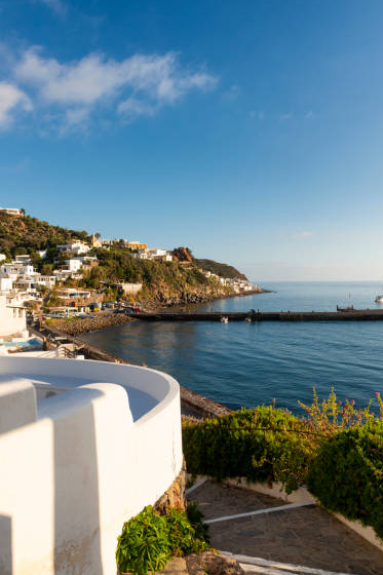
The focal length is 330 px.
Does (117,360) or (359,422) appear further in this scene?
(117,360)

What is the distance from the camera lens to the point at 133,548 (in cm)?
379

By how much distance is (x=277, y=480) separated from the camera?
728cm

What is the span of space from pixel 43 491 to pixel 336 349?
38529mm

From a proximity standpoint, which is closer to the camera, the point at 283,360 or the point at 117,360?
the point at 117,360

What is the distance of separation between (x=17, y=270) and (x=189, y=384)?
5200cm

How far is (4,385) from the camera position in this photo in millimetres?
2910

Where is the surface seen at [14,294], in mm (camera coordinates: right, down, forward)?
(-23457, 972, 43654)

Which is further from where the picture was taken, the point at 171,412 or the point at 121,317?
the point at 121,317

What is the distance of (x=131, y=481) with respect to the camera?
3.99 meters

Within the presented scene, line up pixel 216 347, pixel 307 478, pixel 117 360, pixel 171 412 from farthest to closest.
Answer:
pixel 216 347 → pixel 117 360 → pixel 307 478 → pixel 171 412

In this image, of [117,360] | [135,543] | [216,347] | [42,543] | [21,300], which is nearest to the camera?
[42,543]

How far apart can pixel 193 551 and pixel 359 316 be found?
6487cm

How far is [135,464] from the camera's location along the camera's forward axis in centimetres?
406

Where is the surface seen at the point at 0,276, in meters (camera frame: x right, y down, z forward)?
(-33.25, -1.76, 57.16)

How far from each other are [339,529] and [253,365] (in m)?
25.2

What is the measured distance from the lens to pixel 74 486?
3169mm

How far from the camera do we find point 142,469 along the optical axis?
424 cm

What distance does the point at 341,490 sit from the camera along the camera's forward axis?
19.4 feet

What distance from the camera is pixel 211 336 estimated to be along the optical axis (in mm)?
46658

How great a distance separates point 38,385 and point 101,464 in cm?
388

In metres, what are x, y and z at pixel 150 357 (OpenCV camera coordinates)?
(-4.23, 7.28, 34.04)

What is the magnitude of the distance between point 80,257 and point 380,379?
2626 inches
